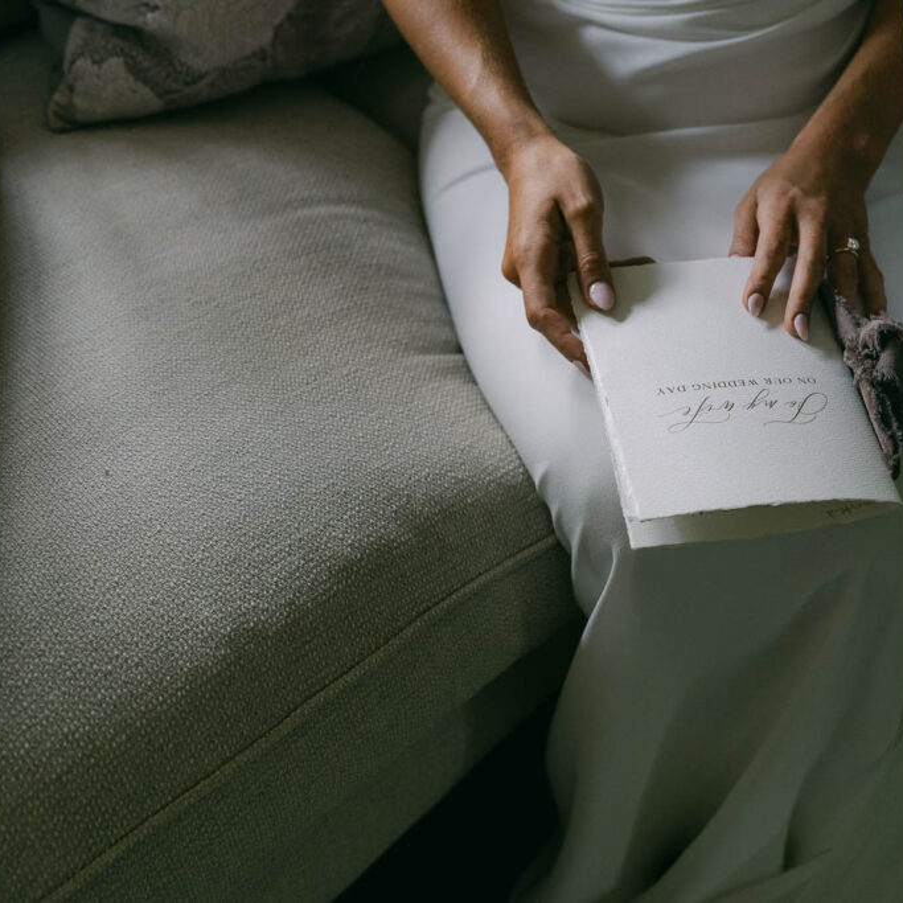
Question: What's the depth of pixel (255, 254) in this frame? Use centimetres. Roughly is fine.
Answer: ~86 centimetres.

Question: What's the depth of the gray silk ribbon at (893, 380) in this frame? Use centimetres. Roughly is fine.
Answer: ~68 centimetres.

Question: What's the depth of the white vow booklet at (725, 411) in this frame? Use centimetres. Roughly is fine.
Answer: ~68 centimetres.

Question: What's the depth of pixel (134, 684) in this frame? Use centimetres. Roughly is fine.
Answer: ~65 centimetres.

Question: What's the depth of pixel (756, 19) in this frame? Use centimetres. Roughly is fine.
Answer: ~84 centimetres.

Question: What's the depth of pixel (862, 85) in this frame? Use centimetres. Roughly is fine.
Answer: ~83 centimetres.

